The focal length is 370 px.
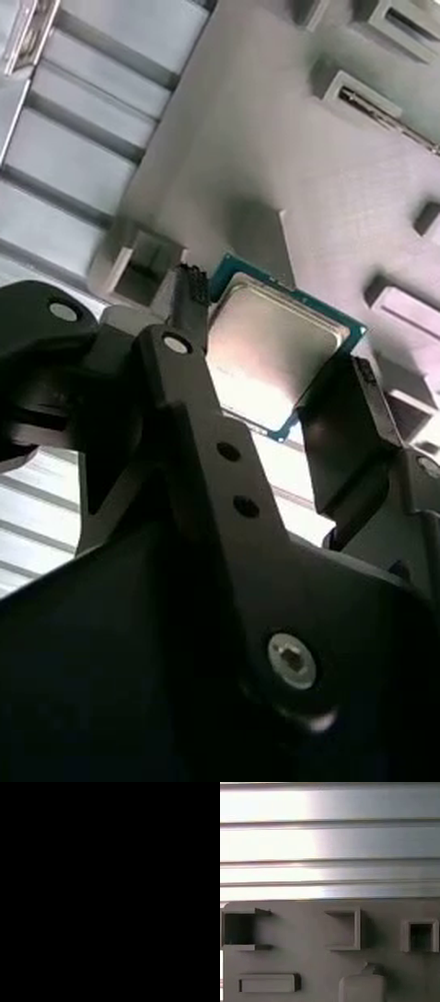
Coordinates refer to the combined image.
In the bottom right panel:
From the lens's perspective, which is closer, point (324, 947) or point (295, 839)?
point (324, 947)

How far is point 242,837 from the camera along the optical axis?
15.63 inches

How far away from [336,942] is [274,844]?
119 millimetres

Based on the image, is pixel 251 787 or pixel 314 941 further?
pixel 251 787

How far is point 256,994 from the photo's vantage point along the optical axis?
0.37 meters

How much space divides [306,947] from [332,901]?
0.05m

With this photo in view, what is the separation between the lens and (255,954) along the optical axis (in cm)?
37.3

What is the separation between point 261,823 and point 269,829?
10mm

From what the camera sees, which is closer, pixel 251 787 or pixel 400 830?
pixel 400 830

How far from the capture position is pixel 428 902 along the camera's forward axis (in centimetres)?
35.1

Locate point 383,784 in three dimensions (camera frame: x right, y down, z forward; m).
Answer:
(0.055, -0.109, 0.380)

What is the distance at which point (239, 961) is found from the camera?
37.5 cm

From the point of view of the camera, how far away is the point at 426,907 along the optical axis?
1.150 feet

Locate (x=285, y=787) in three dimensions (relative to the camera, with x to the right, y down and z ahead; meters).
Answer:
(-0.043, -0.105, 0.396)

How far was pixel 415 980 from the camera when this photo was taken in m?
0.34

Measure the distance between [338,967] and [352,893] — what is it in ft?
0.25

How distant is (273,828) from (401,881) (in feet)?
0.47

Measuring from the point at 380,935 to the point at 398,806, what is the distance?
0.431 feet

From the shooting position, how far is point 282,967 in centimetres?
36.6

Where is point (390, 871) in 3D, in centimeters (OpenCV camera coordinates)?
(6.1, -2.0, 36.7)

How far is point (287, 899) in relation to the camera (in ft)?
1.25
